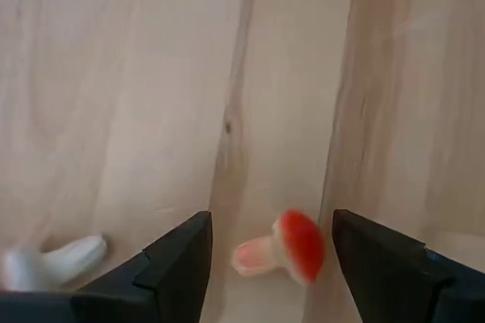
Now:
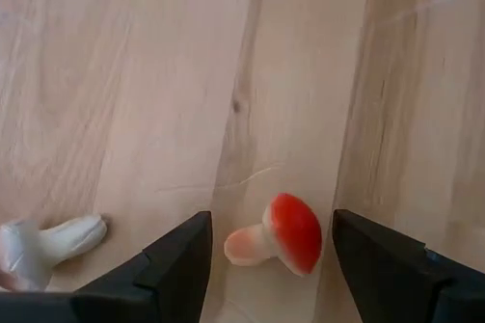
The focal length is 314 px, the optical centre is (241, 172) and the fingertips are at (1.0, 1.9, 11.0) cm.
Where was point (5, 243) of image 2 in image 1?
[11, 269]
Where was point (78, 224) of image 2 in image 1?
[81, 245]
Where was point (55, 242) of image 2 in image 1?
[59, 264]
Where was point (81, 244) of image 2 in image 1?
[85, 265]
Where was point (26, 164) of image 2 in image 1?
[22, 186]
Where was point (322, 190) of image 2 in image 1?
[310, 197]
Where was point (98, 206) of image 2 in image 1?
[98, 225]
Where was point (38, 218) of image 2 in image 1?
[37, 239]
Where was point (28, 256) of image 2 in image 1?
[34, 279]
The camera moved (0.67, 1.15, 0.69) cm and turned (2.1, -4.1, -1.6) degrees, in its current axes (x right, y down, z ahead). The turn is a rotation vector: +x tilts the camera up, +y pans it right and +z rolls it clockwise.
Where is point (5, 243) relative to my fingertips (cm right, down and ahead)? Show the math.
Same point in image 1: (11, 269)
Lens distortion: small
Without the rotation = (11, 269) rotated by (-2.1, 4.1, 1.6) degrees = (39, 271)
Disparity in x = 39 - 5 = 34 px
Pixels from centre = 39 - 241 = -202 px
Depth = (focal length * move right - pixels from centre * move ahead) / disparity = (314 * 0.67 - (-202) * 0.69) / 34 = (210.38 - (-139.38)) / 34 = 349.76 / 34 = 10.3 cm
Right of the camera: about -7.9 cm
Down from the camera: about 2.4 cm
From the fingertips = (right, down, depth) - fingertips = (-7.9, 2.4, 10.3) - (1.0, 1.9, 11.0) = (-8.9, 0.5, -0.7) cm
Would the fingertips close on that exact spot? no
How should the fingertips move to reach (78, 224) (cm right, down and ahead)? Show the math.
Same point in image 1: (81, 245)
Lens distortion: small
Without the rotation = (81, 245) rotated by (-2.1, 4.1, 1.6) degrees = (105, 251)
Disparity in x = 105 - 78 = 27 px
Pixels from centre = 105 - 241 = -136 px
Depth = (focal length * move right - pixels from centre * move ahead) / disparity = (314 * 0.67 - (-136) * 0.69) / 27 = (210.38 - (-93.84)) / 27 = 304.22 / 27 = 11.3 cm
Right of the camera = (x - centre x) * depth / focal length = (78 - 241) * 11.3 / 314 = -5.9 cm
Down from the camera = (y - centre y) * depth / focal length = (224 - 172) * 11.3 / 314 = 1.9 cm
From the fingertips = (right, down, depth) - fingertips = (-5.9, 1.9, 11.3) - (1.0, 1.9, 11.0) = (-6.9, 0.0, 0.3) cm
Would the fingertips close on that exact spot? no
